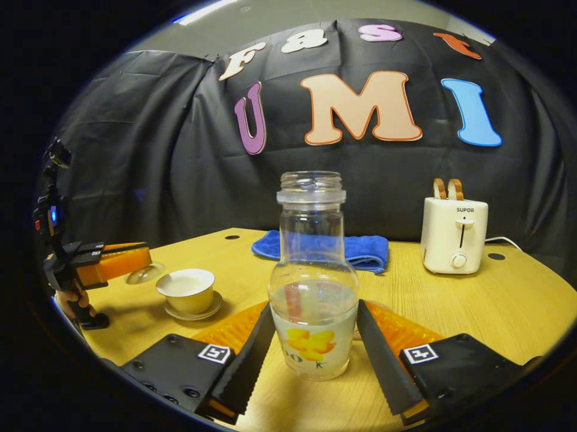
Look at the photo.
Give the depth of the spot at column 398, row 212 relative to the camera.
503 mm.
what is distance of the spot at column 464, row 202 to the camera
229 mm.
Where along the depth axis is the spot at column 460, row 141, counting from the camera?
346 mm.
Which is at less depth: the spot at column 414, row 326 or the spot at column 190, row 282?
The spot at column 414, row 326.
